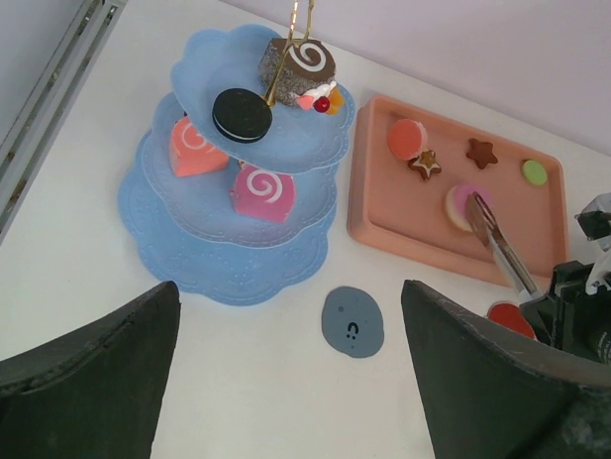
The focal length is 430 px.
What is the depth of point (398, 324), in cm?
54.5
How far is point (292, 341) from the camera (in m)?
0.499
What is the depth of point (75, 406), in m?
0.078
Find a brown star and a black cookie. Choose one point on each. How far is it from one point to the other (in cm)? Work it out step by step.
Brown star: at (479, 152), depth ≈ 66.0 cm
Black cookie: at (240, 114), depth ≈ 32.7 cm
Difference in the image plane ≈ 33.2 cm
Depth difference = 66.0 - 32.7 = 33.3 cm
Straight-line distance = sqrt(difference in the image plane^2 + depth difference^2) = sqrt(33.2^2 + 33.3^2) = 47.0 cm
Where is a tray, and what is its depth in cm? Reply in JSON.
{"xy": [398, 214], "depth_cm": 58.6}
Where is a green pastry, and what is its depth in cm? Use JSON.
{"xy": [534, 172], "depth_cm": 68.0}
